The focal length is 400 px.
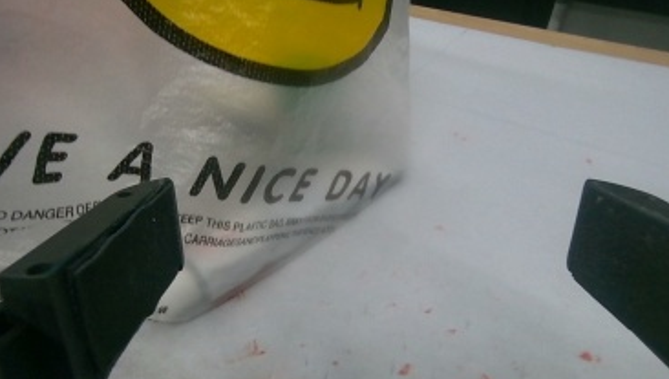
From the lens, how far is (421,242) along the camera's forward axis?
17.8 centimetres

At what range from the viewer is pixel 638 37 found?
53.01 inches

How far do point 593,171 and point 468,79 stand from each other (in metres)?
0.110

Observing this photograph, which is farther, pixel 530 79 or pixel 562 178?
pixel 530 79

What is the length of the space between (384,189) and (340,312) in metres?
0.074

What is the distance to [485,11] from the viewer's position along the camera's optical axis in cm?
173.0

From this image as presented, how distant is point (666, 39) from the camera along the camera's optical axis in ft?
4.290

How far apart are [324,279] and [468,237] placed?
0.225 feet

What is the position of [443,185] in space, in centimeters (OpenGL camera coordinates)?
(5.7, 0.2, -20.6)

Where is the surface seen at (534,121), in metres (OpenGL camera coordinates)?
(0.127, 0.043, -0.248)

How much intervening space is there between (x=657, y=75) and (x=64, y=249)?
386 mm

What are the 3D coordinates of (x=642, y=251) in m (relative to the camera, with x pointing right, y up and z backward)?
(0.057, -0.011, -0.072)

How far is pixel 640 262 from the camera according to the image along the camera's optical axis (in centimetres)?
7.3

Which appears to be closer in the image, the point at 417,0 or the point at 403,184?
the point at 403,184

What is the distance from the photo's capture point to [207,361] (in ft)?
0.458

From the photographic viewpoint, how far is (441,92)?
27.4 cm

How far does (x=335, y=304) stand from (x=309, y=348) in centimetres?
2.0

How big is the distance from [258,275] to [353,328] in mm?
46

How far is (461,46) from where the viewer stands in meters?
0.332

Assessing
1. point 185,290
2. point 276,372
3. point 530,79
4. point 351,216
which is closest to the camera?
point 276,372

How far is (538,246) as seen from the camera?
0.173 metres

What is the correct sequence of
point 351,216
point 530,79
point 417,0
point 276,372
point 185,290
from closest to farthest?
point 276,372
point 185,290
point 351,216
point 530,79
point 417,0

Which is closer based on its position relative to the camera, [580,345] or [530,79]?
[580,345]
